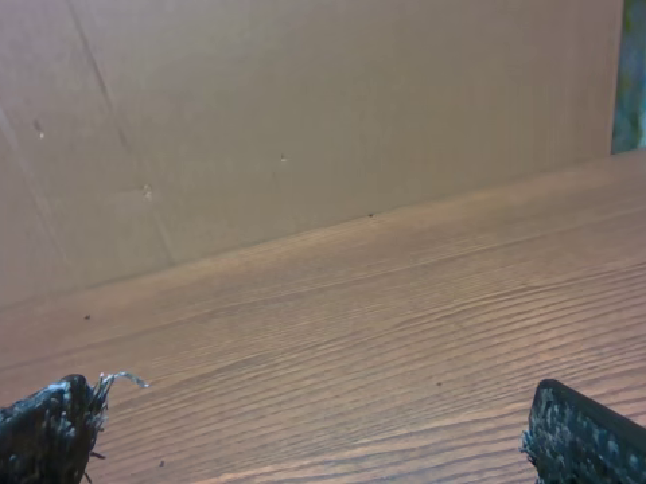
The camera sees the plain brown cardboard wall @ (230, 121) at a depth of 57.5 cm.
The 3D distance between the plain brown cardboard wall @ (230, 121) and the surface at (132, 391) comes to 34.9 cm.
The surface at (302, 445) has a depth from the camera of 30.9 cm.
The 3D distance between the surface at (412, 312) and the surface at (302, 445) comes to 16.6 cm.
